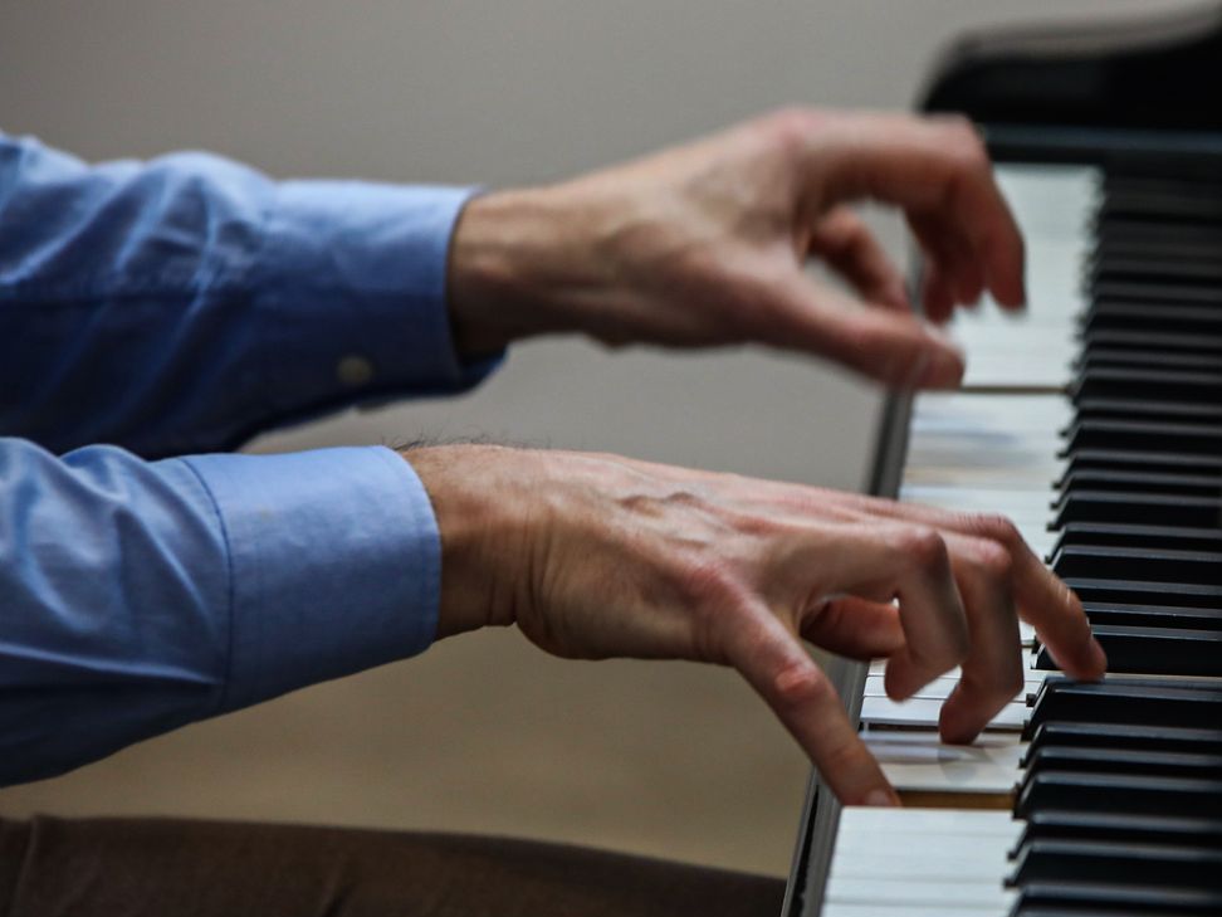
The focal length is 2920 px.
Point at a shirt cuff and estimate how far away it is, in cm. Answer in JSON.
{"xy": [322, 564], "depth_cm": 89.2}
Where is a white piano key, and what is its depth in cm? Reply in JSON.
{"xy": [922, 892], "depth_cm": 80.0}
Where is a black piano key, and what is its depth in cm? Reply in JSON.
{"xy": [1172, 798], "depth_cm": 79.6}
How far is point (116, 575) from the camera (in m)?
0.870
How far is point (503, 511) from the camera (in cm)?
88.6
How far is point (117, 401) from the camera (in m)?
1.137
